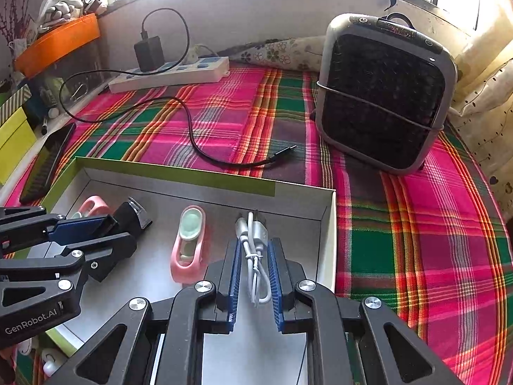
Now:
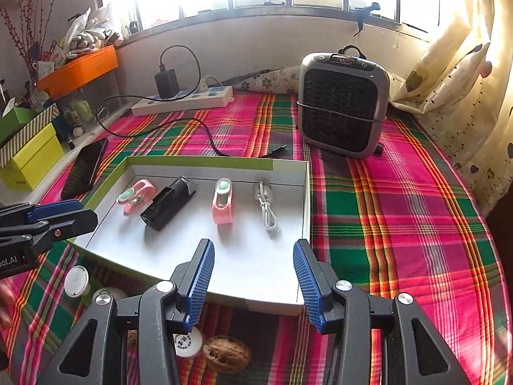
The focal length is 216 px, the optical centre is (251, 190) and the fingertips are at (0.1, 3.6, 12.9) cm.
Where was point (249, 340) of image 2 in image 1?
out of view
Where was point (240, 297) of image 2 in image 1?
out of view
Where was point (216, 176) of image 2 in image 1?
[187, 194]
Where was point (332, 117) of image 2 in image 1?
[369, 111]
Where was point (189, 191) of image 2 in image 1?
[142, 223]
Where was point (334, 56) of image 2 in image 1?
[382, 21]
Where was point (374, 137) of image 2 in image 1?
[425, 151]
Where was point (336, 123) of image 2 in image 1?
[374, 121]
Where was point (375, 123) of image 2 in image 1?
[431, 133]
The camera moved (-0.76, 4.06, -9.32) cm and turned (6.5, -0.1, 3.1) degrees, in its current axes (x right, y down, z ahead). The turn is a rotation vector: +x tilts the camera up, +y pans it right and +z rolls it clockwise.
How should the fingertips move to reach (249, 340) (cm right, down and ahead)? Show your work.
In image 1: out of view, so can't triangulate
Depth ≈ 13.3 cm
Right of the camera ≈ -0.2 cm
Down from the camera ≈ 11.2 cm
From the fingertips = (right, down, depth) − fingertips = (-0.2, 11.2, 13.3) − (0.1, 3.6, 12.9) = (-0.3, 7.6, 0.4) cm
Between the fingers? no
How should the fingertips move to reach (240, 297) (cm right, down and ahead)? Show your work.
In image 1: out of view, so can't triangulate
Depth ≈ 12.4 cm
Right of the camera ≈ -0.7 cm
Down from the camera ≈ 6.7 cm
From the fingertips = (right, down, depth) − fingertips = (-0.7, 6.7, 12.4) − (0.1, 3.6, 12.9) = (-0.8, 3.1, -0.5) cm
Between the fingers? no
